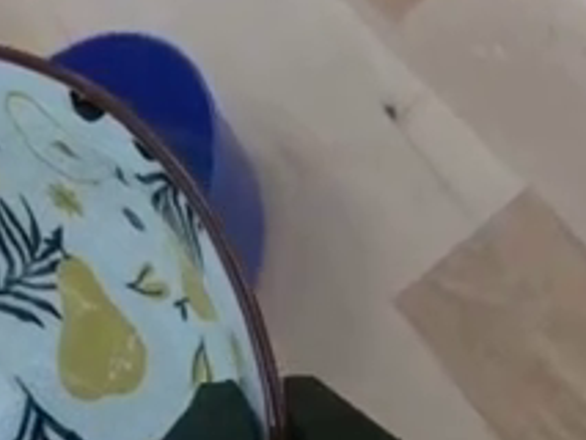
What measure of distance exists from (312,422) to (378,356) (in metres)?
0.155

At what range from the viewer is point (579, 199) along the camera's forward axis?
0.762 ft

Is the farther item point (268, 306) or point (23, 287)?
point (268, 306)

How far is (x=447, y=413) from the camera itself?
0.228m

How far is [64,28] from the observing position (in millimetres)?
377

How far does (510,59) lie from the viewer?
10.19 inches

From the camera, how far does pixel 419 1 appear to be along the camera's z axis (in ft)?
0.929

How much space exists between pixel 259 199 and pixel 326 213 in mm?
23

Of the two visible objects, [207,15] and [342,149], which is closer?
[342,149]

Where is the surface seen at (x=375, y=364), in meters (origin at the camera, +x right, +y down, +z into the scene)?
(0.022, 0.039, 0.243)

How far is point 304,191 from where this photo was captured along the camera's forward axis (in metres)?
0.278

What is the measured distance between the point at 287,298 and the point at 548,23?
10.5 cm

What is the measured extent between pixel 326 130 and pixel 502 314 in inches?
3.35

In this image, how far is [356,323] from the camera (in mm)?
251

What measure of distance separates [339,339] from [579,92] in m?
0.091

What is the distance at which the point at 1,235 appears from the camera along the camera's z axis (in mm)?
150

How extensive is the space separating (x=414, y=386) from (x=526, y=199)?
56 millimetres

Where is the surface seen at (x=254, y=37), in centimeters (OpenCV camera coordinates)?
(-1.4, -6.3, 31.6)

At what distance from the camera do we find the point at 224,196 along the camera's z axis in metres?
0.245

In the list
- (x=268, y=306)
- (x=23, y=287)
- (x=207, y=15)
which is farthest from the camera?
(x=207, y=15)

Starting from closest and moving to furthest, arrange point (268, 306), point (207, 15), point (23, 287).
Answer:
point (23, 287) < point (268, 306) < point (207, 15)

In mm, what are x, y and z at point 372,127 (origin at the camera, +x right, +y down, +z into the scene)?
(23, -27, 274)
